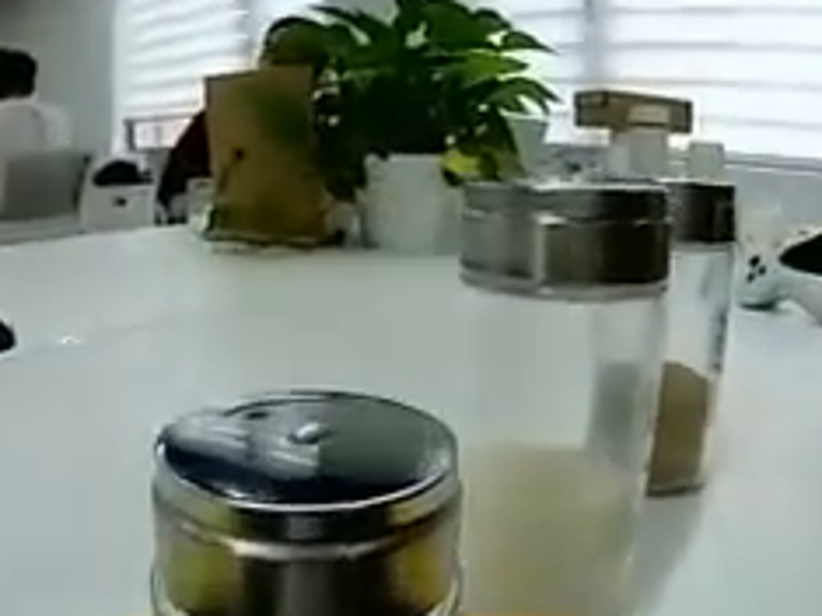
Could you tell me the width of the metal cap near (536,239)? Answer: 25 mm
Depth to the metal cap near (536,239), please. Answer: 157 mm
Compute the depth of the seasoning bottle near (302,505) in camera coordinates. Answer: 84 mm
